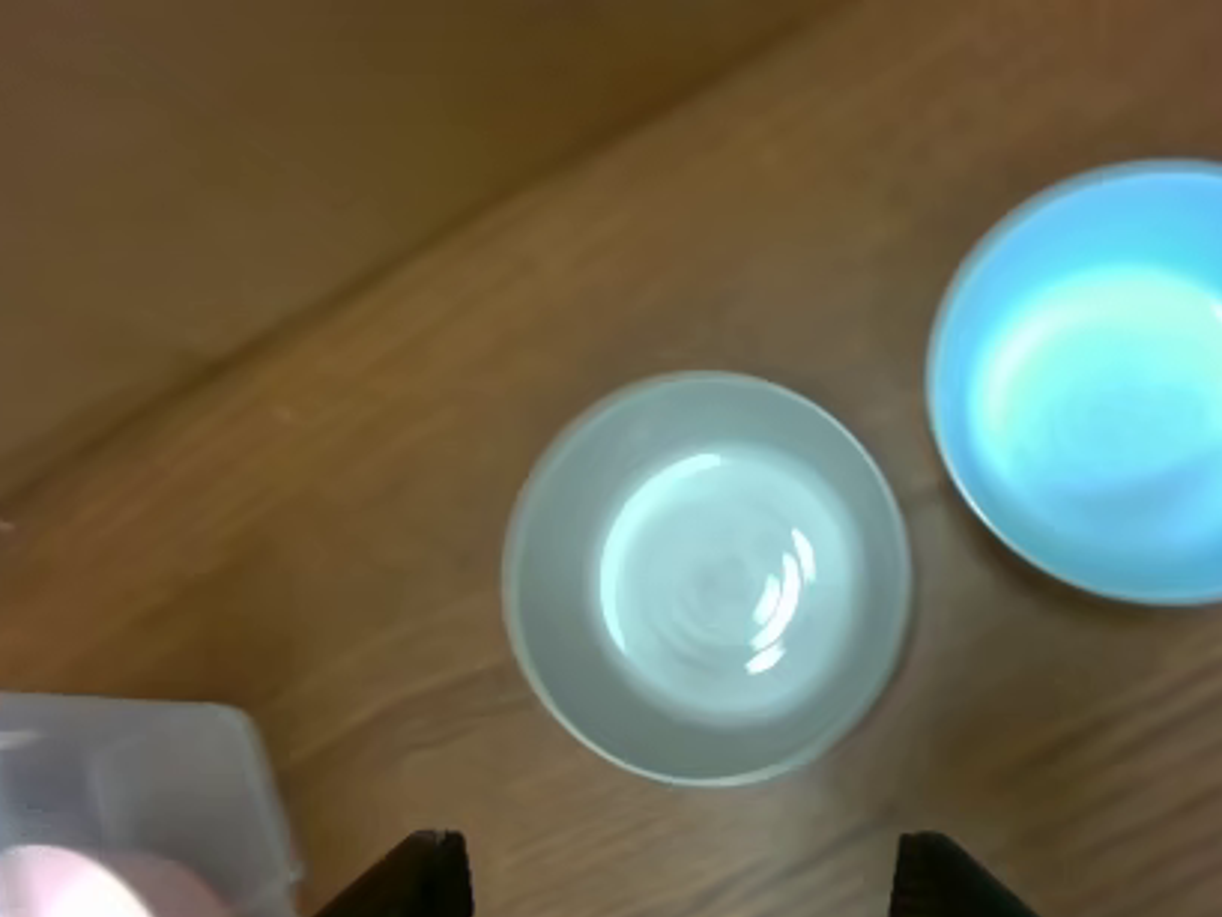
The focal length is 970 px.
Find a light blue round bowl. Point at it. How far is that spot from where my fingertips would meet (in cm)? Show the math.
Where the fingertips would meet: at (661, 890), depth ≈ 9.5 cm
Light blue round bowl: at (1172, 386), depth ≈ 29.9 cm
Forward = object depth − fingertip depth = 29.9 − 9.5 = 20.4 cm
Right of the fingertips ≈ 15.8 cm
Down from the fingertips ≈ -8.1 cm
Total distance = √(forward² + right² + down²) = √(20.4² + 15.8² + (-8.1)²) = 27.0 cm
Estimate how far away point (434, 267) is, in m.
0.370
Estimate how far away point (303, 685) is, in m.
0.365
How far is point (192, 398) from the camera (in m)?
0.392
